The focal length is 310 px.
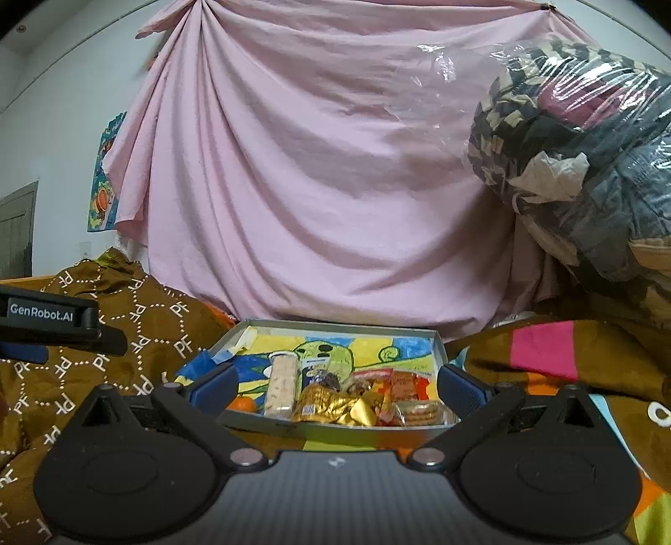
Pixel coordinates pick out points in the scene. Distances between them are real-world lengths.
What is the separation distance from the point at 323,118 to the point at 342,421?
0.559 metres

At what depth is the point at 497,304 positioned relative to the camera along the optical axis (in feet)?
1.663

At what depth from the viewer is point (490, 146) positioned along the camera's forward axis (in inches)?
13.64

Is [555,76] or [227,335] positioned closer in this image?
[555,76]

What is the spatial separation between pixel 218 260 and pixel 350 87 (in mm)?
450

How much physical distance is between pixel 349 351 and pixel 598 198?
17.18 inches

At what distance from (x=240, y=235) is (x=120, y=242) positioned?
357mm

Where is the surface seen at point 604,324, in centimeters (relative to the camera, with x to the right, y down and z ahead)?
(35.3, 4.5, 29.8)

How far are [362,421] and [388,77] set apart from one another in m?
0.616

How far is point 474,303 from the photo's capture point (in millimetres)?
512

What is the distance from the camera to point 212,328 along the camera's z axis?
48.6 cm

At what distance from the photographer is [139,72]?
65.3 centimetres

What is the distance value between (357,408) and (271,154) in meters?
0.502

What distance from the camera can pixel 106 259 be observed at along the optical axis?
1.683 ft

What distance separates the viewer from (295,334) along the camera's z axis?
560 mm

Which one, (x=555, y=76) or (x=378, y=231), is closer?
(x=555, y=76)

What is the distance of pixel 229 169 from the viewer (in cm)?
59.0

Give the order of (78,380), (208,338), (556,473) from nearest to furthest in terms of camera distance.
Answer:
(556,473) < (78,380) < (208,338)

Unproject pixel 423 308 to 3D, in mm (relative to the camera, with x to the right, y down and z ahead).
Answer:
(146, 30, 521)

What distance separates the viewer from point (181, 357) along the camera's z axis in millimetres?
404

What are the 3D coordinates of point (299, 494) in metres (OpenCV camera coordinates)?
(-0.007, 0.035, 0.045)

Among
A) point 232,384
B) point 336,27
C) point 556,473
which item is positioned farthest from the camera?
point 336,27

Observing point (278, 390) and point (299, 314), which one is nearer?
point (278, 390)
